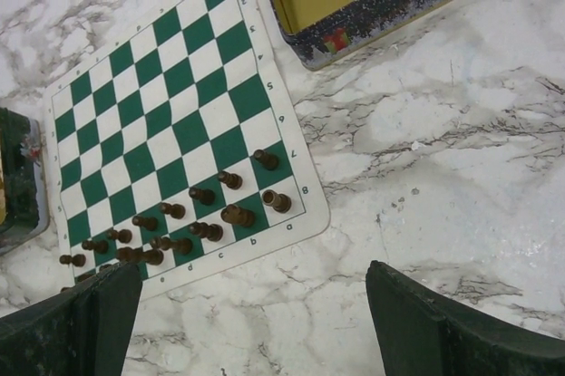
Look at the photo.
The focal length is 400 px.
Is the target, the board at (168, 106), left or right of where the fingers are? Left
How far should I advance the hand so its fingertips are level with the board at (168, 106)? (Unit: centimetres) Approximately 29.8cm
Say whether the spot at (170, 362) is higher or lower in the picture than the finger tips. Lower
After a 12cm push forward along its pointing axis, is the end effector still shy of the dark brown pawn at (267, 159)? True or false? True
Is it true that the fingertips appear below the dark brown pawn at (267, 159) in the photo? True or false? True
